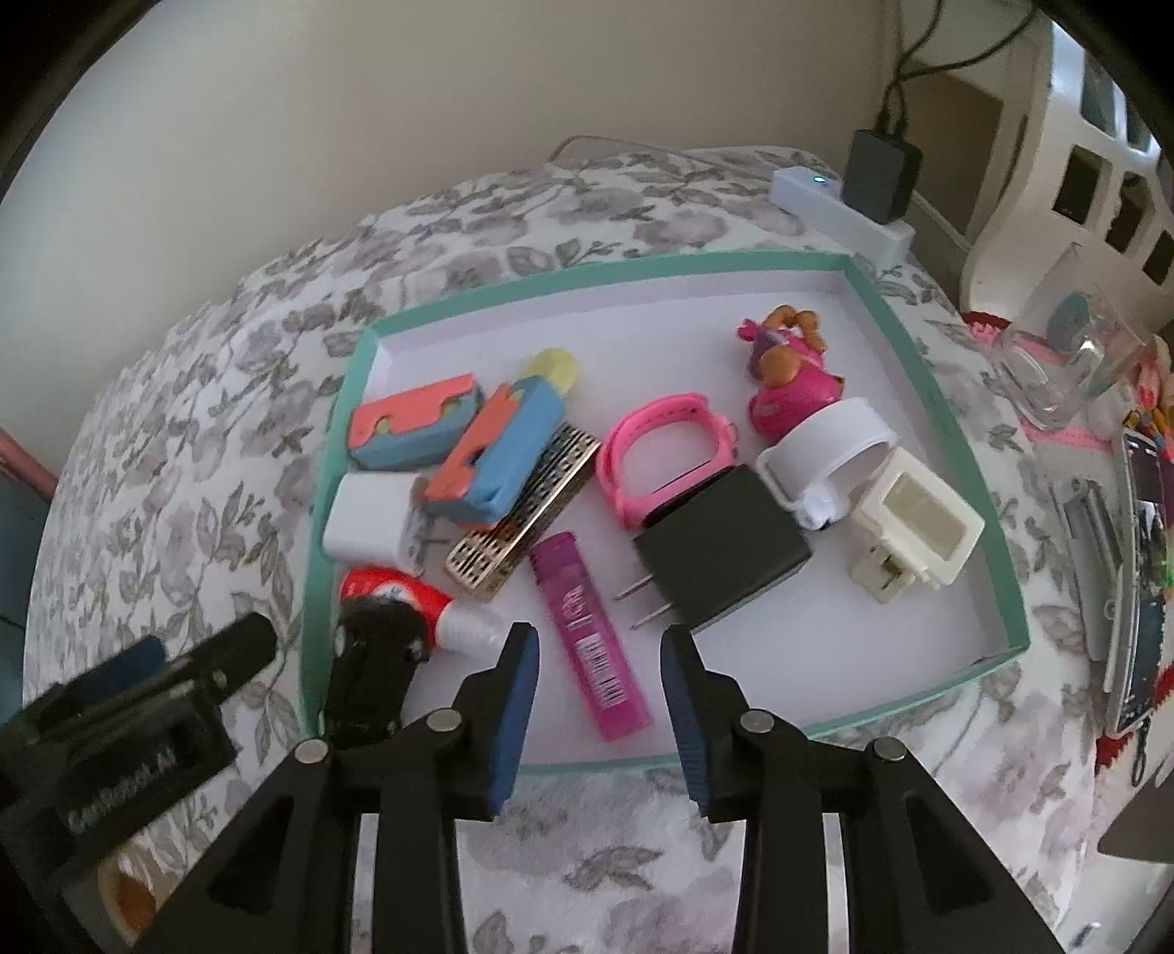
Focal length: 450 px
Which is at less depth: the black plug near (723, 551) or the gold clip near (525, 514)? black plug
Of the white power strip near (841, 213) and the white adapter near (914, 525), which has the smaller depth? white adapter
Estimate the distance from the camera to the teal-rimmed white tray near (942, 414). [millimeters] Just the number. 160
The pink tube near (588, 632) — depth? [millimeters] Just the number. 158
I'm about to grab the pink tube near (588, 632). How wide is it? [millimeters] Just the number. 20
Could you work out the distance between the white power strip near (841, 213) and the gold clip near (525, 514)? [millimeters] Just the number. 303
